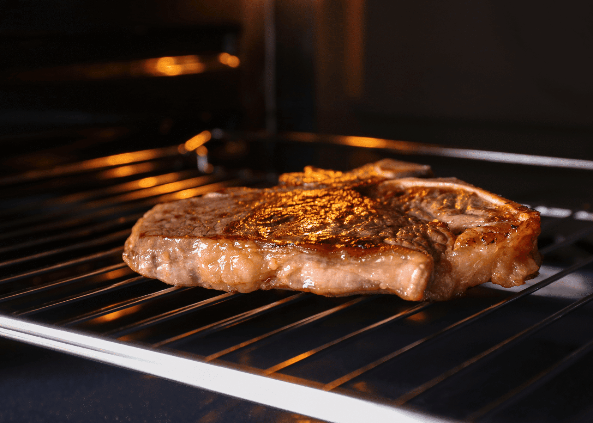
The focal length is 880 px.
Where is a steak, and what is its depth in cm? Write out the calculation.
Location: (340, 236)
Opposite edges: (126, 242), (538, 230)
Size in the image = sqrt((538 - 126)^2 + (242 - 230)^2) = 412 px
Real size ≈ 21.0 cm
Distance from the camera = focal length * real size / size in the image = 880 * 21.0 / 412 = 44.9 cm
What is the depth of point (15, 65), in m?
0.557
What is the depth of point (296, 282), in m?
0.436
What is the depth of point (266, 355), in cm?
43.6
